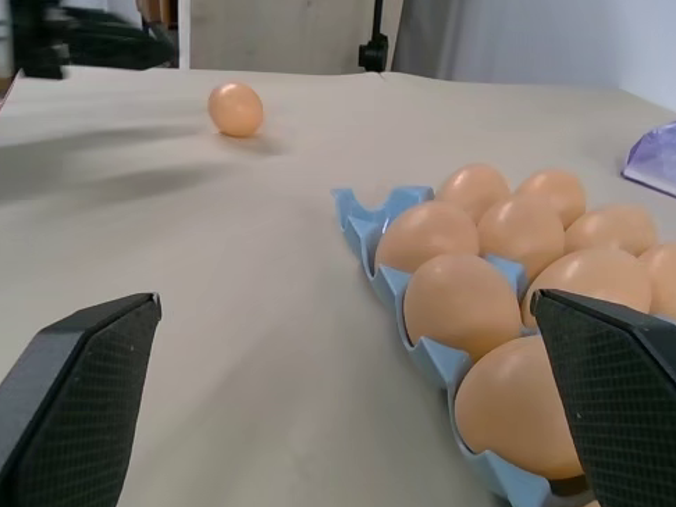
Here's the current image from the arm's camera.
Estimate the camera's range to the carton at 363,228. [m] Leave out the unit.
0.259

Under 0.07 m from the camera, pixel 313,477?
No.

How far is pixel 384,309 located from the carton at 363,228? [m] Leave out the unit.
0.040

Give me the difference in range between pixel 203,399 and pixel 217,477, the first being farther. [m] Leave out the unit.
0.028

Please tell me the depth of pixel 291,409 as seen from the camera. [m] Leave out the unit.
0.199

